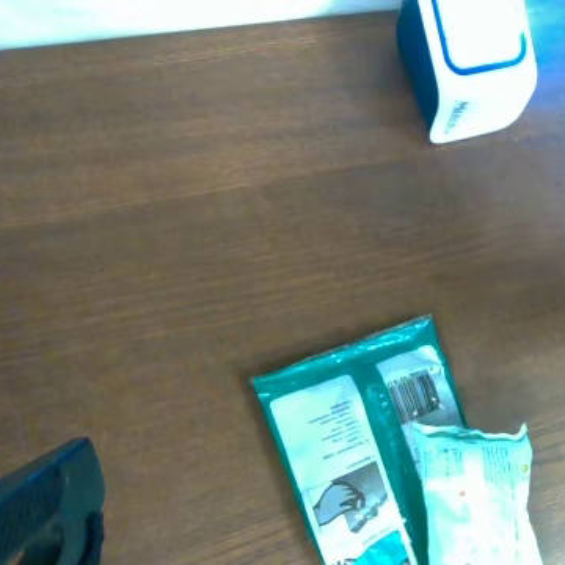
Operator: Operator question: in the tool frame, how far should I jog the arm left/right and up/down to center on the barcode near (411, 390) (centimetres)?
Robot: Move 4.0 cm right and 15.8 cm down.
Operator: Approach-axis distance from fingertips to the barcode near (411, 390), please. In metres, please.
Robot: That'd be 0.225 m.
